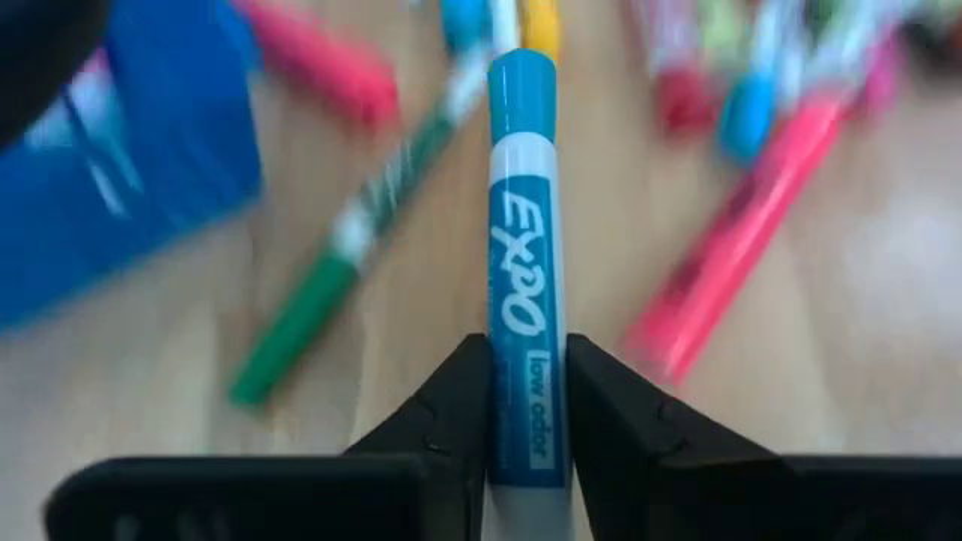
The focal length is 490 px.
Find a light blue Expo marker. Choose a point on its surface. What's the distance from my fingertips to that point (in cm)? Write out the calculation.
Where the fingertips would meet: at (529, 360), depth ~ 11.0 cm
Light blue Expo marker: at (523, 271), depth ~ 9.8 cm
Ahead = object depth - fingertip depth = 9.8 - 11.0 = -1.2 cm
Right of the fingertips ~ -0.2 cm
Down from the fingertips ~ -2.0 cm
Distance = sqrt(ahead**2 + right**2 + down**2) = sqrt((-1.2)**2 + (-0.2)**2 + (-2.0)**2) = 2.3 cm
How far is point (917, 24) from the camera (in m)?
0.200
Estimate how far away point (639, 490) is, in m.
0.062
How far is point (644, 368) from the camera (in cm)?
13.0
